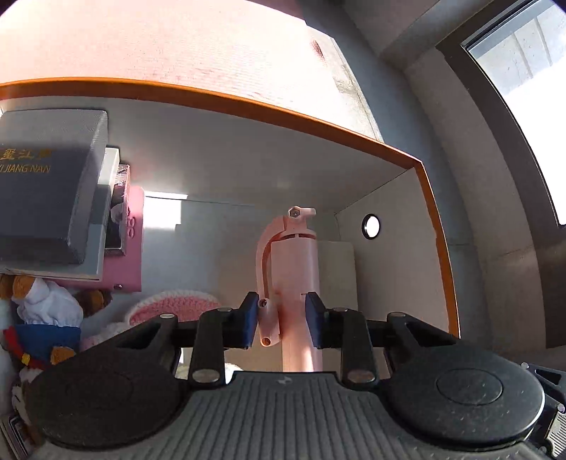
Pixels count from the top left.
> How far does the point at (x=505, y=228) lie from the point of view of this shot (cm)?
42.9 centimetres.
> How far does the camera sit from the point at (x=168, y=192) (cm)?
Around 19.7 centimetres.
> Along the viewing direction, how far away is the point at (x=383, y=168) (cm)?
Maybe 19.1 centimetres.
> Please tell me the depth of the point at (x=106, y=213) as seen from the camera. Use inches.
Its depth is about 4.7 inches.
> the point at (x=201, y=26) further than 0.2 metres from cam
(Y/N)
Y
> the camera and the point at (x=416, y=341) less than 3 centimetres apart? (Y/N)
N
